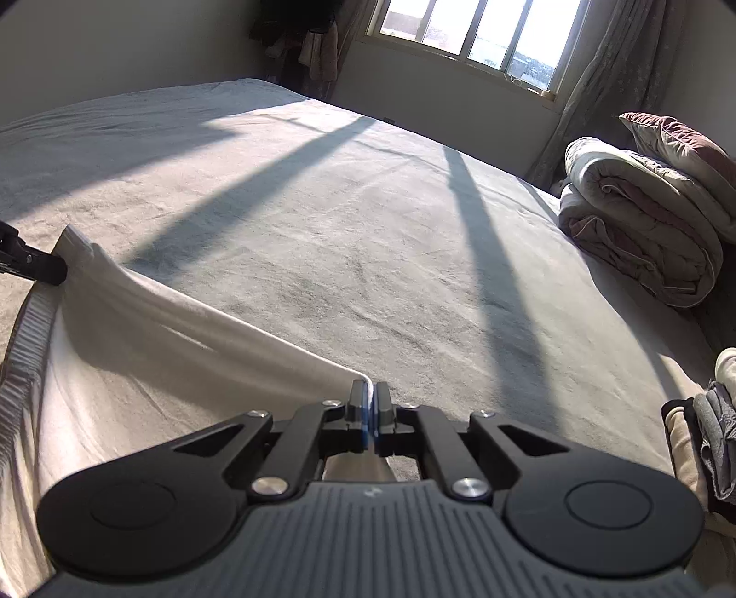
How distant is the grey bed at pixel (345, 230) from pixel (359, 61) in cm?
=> 230
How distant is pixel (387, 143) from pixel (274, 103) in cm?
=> 49
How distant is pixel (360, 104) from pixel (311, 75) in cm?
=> 41
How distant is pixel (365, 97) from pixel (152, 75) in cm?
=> 145
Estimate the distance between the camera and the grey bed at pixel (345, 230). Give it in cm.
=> 39
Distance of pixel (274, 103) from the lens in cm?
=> 103
